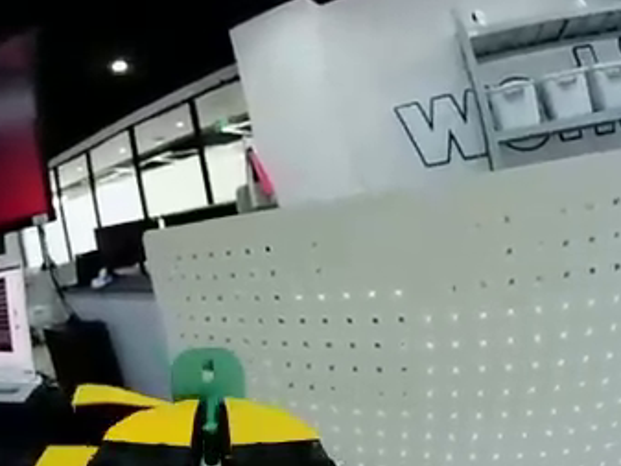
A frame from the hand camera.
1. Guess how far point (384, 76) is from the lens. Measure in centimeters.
259.0
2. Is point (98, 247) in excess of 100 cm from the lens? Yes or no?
Yes
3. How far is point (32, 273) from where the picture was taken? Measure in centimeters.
418.1
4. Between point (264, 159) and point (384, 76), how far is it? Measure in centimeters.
108.1
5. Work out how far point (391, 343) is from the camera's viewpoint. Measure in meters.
0.352
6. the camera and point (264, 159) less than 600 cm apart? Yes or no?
Yes
